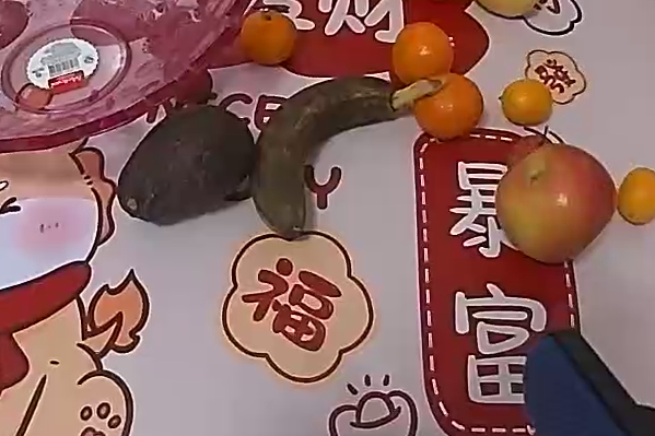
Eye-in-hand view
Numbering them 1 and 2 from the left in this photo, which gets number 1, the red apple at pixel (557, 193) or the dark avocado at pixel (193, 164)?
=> the dark avocado
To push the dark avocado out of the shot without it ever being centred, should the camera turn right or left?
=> right
